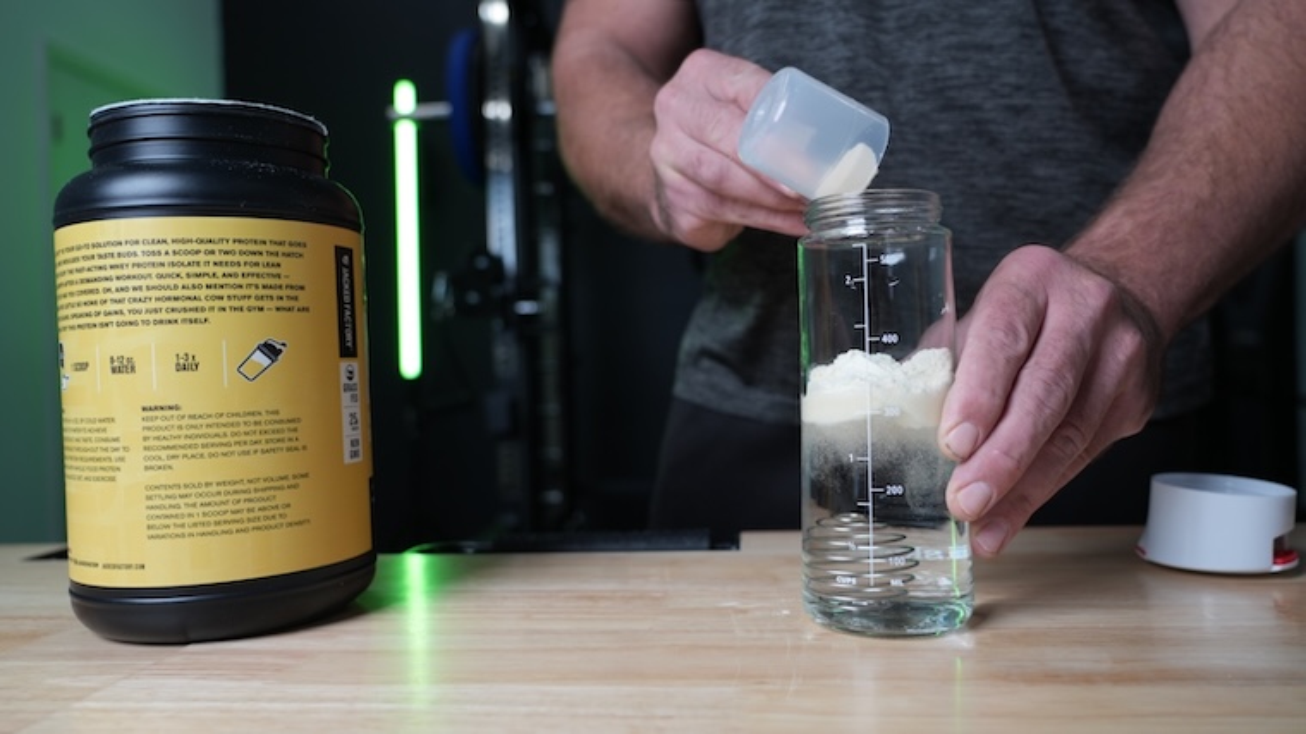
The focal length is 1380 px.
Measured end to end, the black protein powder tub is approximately 228 millimeters.
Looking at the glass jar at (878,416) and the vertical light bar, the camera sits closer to the glass jar.
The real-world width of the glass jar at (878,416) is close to 61 millimeters.
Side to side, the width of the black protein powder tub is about 127 millimeters.
